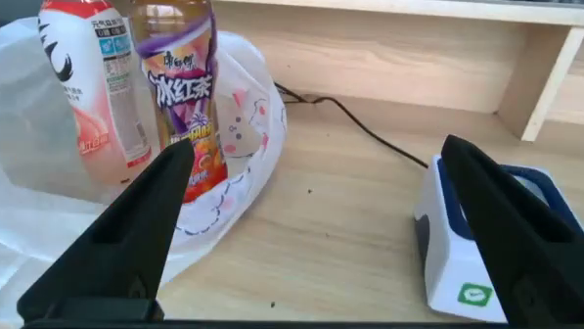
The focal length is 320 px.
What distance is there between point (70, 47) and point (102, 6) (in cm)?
4.4

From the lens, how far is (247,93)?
395 mm

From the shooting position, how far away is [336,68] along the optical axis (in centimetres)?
59.5

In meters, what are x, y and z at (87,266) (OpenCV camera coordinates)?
(-0.044, 0.022, 0.070)

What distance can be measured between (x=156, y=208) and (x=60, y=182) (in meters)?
0.308

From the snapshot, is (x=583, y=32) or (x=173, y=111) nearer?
(x=173, y=111)

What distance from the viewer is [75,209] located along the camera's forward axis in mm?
263

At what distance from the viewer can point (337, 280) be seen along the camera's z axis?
0.864ft

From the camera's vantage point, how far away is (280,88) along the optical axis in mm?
607

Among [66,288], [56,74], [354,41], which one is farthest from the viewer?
[354,41]

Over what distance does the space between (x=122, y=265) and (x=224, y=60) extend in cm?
35.6

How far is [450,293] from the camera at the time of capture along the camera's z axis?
0.733 ft

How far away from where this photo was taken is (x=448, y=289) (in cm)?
22.3

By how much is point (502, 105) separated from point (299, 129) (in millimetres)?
353

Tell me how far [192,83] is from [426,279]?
0.238 metres

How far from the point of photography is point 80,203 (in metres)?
0.273

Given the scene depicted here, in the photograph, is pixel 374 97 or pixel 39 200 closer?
pixel 39 200

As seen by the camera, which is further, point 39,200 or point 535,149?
point 535,149

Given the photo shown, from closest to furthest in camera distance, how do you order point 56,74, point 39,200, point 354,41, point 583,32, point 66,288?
1. point 66,288
2. point 39,200
3. point 56,74
4. point 583,32
5. point 354,41

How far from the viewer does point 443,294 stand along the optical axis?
0.739ft

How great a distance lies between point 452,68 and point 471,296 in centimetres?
44.5

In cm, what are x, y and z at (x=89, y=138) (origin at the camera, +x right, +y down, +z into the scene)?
(-19.7, -2.5, 31.4)

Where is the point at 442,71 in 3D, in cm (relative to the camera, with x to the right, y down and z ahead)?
(26.3, -16.2, 55.6)
